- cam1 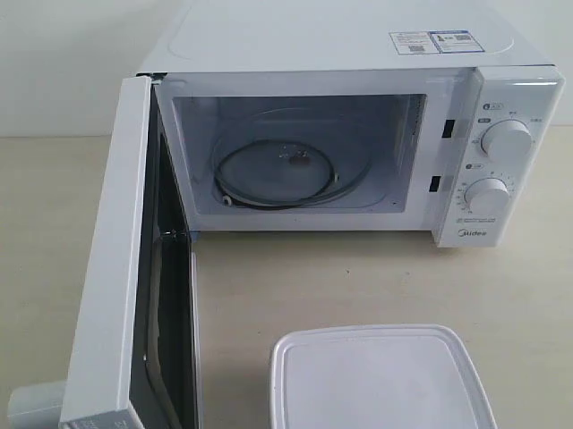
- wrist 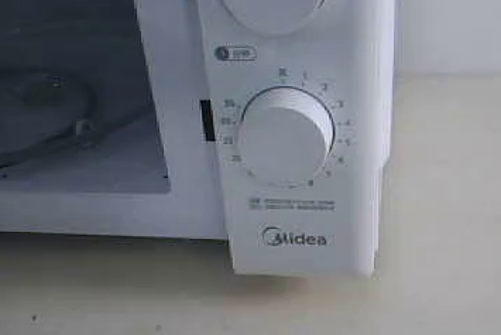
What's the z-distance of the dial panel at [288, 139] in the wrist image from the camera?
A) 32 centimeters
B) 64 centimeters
A) 32 centimeters
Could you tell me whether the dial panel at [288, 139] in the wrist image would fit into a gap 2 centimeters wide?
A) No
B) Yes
A) No
